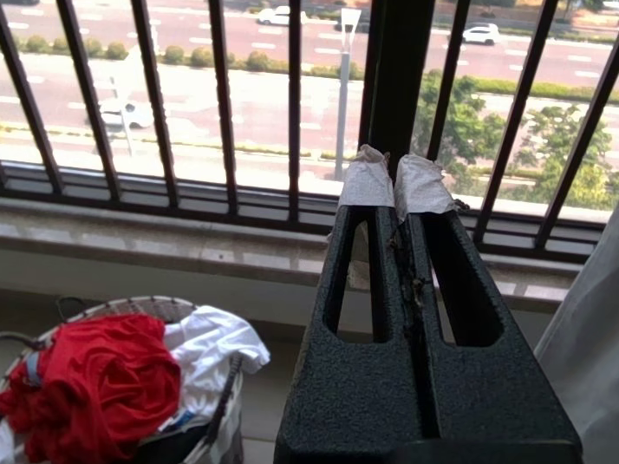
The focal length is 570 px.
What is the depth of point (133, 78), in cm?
102.7
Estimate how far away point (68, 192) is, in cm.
117.7
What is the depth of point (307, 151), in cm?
111.0
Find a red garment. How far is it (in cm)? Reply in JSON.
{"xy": [100, 404], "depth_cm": 77.7}
